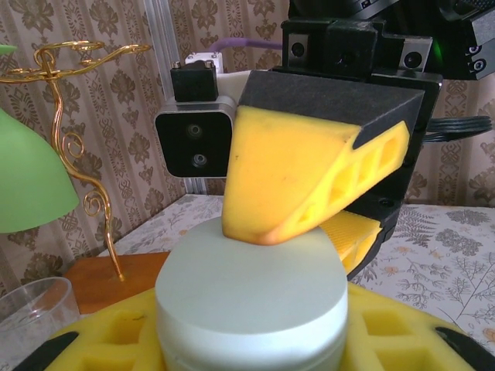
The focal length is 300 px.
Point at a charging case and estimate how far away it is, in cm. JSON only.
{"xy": [243, 307], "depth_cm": 5.3}
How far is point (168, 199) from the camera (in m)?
0.787
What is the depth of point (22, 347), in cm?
29.7
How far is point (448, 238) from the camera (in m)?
0.470
